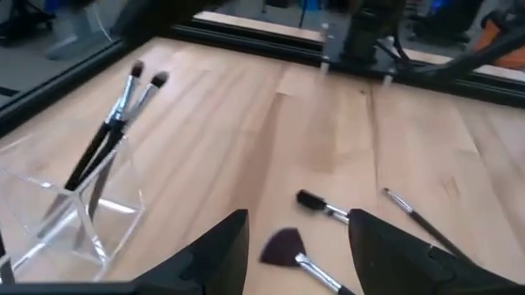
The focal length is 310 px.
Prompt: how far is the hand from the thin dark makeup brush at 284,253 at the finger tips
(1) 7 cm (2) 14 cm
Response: 2

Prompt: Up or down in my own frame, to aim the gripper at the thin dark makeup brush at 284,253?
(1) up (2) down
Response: 2

